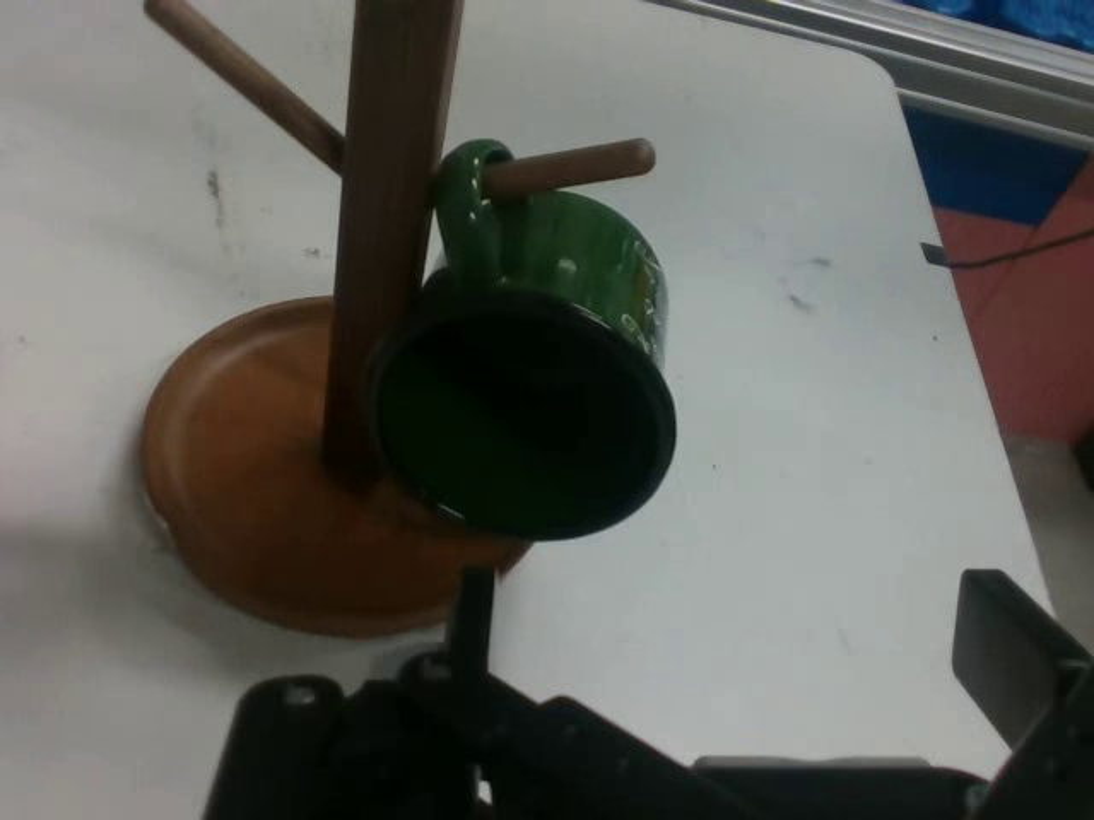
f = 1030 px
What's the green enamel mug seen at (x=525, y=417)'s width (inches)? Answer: 2.9 inches
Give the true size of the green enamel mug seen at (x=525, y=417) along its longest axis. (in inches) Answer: 4.2 inches
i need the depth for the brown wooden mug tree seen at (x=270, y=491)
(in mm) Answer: 361 millimetres
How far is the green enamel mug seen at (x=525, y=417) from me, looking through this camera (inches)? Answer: 13.5 inches
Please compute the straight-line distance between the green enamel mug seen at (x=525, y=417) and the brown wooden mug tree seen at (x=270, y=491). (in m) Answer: 0.095 metres
